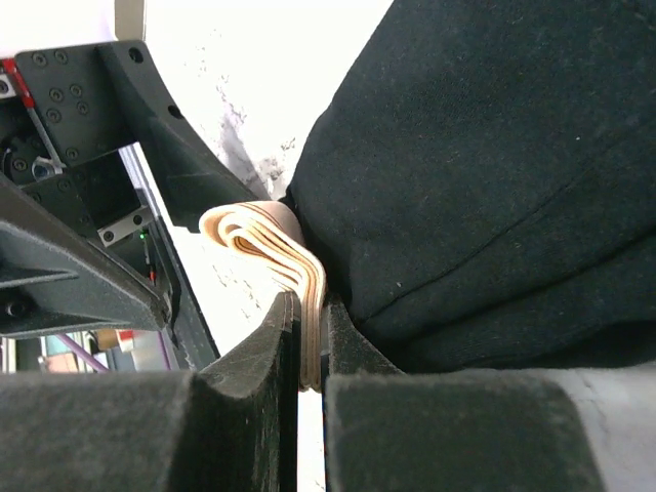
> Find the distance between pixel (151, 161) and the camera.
0.216m.
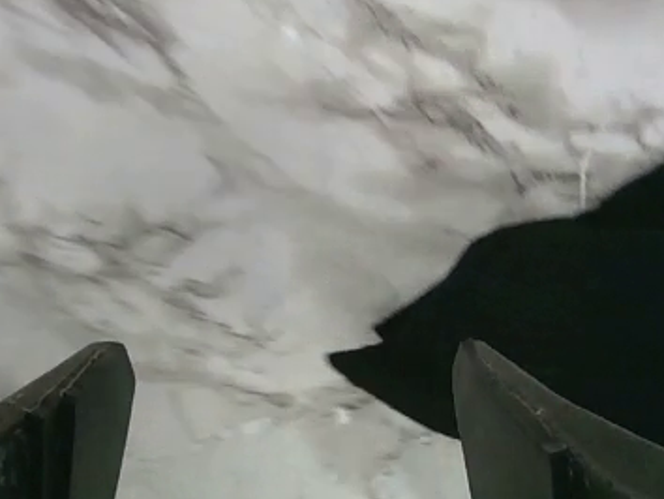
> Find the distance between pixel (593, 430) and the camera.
0.095m.
